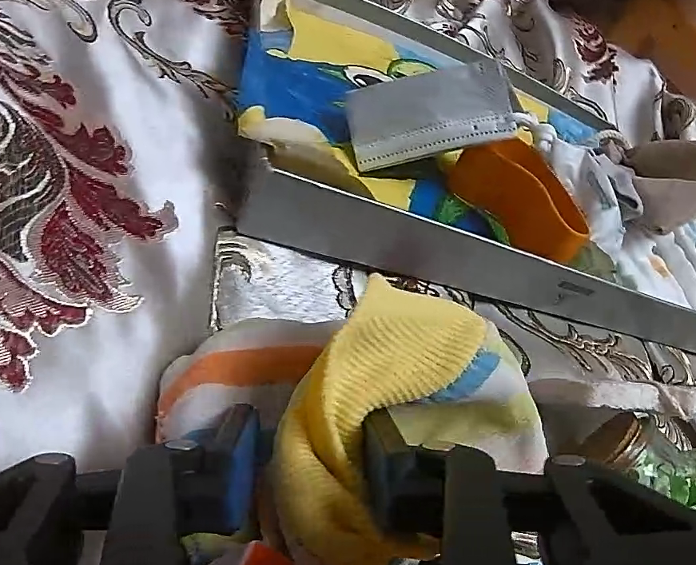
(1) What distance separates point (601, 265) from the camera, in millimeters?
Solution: 302mm
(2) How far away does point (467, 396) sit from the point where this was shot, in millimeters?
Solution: 151mm
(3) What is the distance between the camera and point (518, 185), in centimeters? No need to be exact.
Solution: 31cm
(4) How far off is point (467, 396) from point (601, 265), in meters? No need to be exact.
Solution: 0.19m
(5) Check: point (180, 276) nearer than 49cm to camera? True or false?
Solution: true
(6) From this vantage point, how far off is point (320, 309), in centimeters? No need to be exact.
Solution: 24cm
